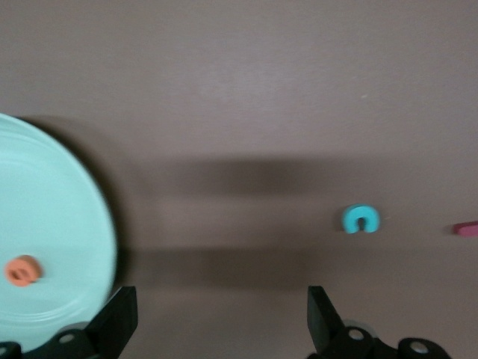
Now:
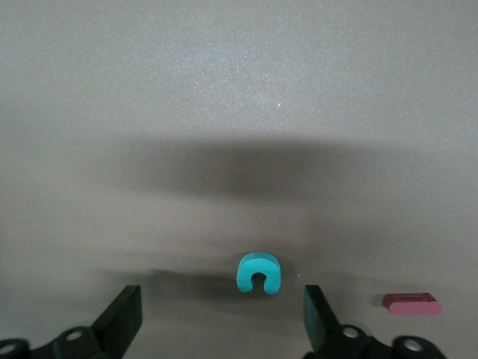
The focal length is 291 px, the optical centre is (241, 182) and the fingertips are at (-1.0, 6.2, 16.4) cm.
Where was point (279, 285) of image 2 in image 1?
[378, 225]
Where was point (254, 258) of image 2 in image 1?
[356, 207]
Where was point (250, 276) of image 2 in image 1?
[355, 221]
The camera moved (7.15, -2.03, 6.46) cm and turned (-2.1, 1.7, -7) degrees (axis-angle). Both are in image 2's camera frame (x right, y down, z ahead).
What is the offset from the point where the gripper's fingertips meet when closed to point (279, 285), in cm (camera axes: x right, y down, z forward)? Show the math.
Match in image 1: (378, 225)
Lens distortion: small
Without the rotation = (378, 225) rotated by (2.1, -1.7, 7) degrees = (361, 229)
Shift in x = 361 - 279 = 82 px
Pixels from centre = 361 - 241 = 120 px
Depth = (focal length * move right - pixels from centre * move ahead) / shift = (291 * 7.15 - 120 * 6.46) / 82 = (2080.65 - 775.2) / 82 = 1305.45 / 82 = 15.9 cm
Right of the camera = (x - centre x) * depth / focal length = (279 - 241) * 15.9 / 291 = 2.1 cm
Down from the camera = (y - centre y) * depth / focal length = (285 - 182) * 15.9 / 291 = 5.6 cm
From the fingertips = (right, down, depth) - fingertips = (2.1, 5.6, 15.9) - (-1.0, 6.2, 16.4) = (3.1, -0.6, -0.5) cm
Between the fingers? maybe
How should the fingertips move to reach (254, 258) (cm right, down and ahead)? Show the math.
Match in image 1: (356, 207)
Lens distortion: small
Without the rotation = (356, 207) rotated by (2.1, -1.7, 7) degrees = (343, 209)
Shift in x = 343 - 254 = 89 px
Pixels from centre = 343 - 241 = 102 px
Depth = (focal length * move right - pixels from centre * move ahead) / shift = (291 * 7.15 - 102 * 6.46) / 89 = (2080.65 - 658.92) / 89 = 1421.73 / 89 = 16.0 cm
Right of the camera = (x - centre x) * depth / focal length = (254 - 241) * 16.0 / 291 = 0.7 cm
Down from the camera = (y - centre y) * depth / focal length = (258 - 182) * 16.0 / 291 = 4.2 cm
From the fingertips = (right, down, depth) - fingertips = (0.7, 4.2, 16.0) - (-1.0, 6.2, 16.4) = (1.7, -2.0, -0.4) cm
Between the fingers? no
